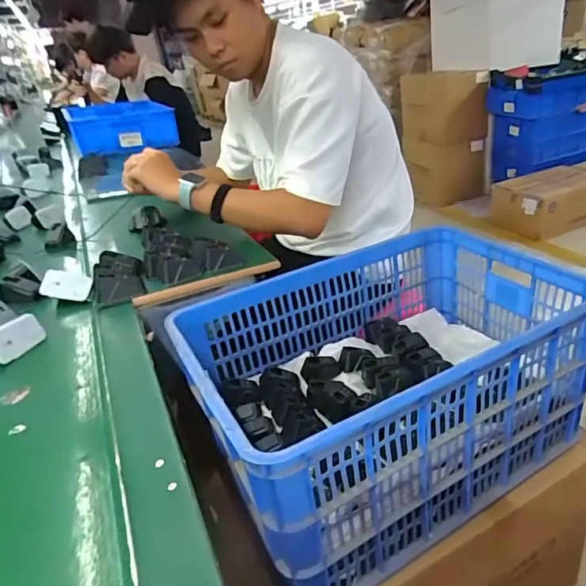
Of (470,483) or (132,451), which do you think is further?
(470,483)

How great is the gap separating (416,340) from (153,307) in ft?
1.484

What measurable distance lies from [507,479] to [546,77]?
7.460 ft

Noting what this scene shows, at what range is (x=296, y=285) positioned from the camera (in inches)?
34.01

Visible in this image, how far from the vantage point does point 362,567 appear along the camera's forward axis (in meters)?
0.626

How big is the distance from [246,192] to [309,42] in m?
0.341

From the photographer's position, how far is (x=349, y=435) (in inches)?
20.14

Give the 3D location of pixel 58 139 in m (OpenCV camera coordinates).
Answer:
(-1.101, -0.739, 2.526)

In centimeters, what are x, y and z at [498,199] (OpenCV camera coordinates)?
(103.8, -47.2, 226.6)

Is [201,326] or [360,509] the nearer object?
[360,509]

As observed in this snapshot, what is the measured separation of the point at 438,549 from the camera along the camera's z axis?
0.655 metres

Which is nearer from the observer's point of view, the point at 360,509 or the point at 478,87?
the point at 360,509

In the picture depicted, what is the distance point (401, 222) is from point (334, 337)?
33.4 cm

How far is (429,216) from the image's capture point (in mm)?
2765

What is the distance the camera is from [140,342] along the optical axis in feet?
2.240

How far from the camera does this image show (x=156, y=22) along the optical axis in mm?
921

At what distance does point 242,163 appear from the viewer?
127.2 cm

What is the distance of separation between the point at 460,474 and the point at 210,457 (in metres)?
0.477

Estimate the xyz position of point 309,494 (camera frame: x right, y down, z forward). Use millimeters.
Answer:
(22, 234, 550)

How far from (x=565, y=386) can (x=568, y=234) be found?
5.694 feet

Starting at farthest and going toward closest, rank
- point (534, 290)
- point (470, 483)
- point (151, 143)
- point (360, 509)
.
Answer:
point (151, 143)
point (534, 290)
point (470, 483)
point (360, 509)

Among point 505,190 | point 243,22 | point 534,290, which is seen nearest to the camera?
point 534,290

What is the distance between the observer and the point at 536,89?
2242 millimetres
